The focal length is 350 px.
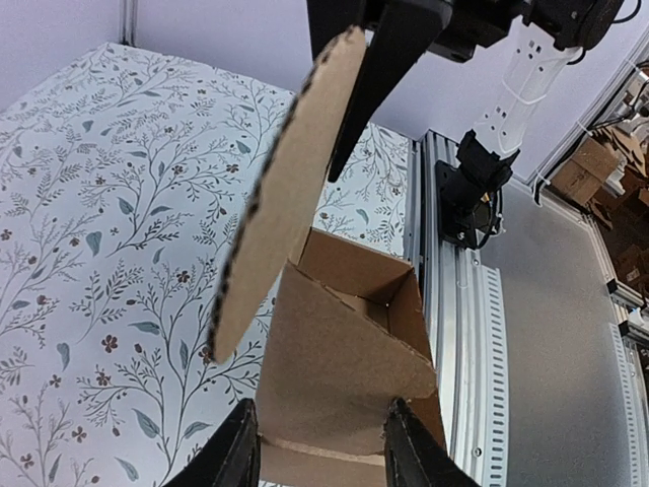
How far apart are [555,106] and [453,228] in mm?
398

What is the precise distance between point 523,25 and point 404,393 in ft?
1.29

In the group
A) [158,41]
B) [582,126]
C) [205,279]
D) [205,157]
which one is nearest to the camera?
[205,279]

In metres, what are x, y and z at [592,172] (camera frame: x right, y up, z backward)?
(0.681, 0.163, -0.674)

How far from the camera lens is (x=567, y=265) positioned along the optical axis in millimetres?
580

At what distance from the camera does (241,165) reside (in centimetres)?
46.7

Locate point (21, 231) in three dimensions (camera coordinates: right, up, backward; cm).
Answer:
(-35.1, 0.7, -30.0)

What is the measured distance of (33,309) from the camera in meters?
0.26

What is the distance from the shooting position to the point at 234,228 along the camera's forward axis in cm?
40.1

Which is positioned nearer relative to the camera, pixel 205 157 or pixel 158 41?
pixel 205 157

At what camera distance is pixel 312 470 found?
0.419 ft

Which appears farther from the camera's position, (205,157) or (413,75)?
(413,75)

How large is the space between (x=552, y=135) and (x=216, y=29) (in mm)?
762

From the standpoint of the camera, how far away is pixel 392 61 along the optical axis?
10.3cm

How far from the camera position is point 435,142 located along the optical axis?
0.68m

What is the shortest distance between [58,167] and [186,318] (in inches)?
11.24

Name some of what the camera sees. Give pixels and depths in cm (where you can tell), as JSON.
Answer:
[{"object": "lid panel", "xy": [294, 172]}, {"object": "slotted metal rail", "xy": [460, 304], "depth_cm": 43.2}]

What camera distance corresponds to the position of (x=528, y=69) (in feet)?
1.02
